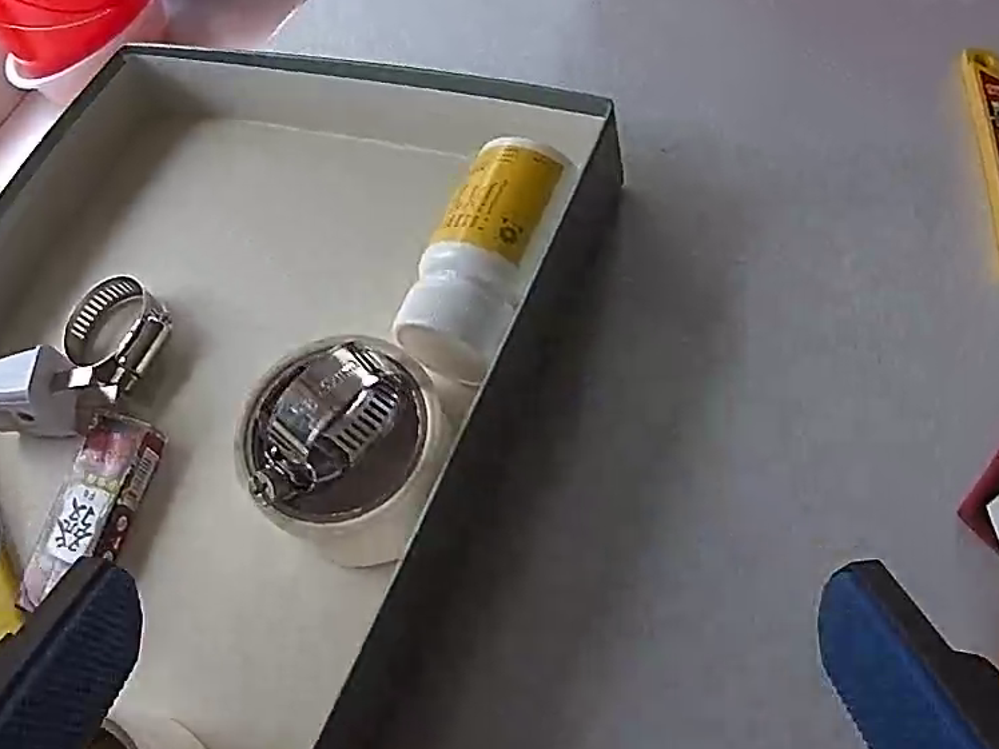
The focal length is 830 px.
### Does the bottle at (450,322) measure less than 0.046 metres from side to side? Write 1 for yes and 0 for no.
1

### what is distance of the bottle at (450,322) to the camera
0.195 metres

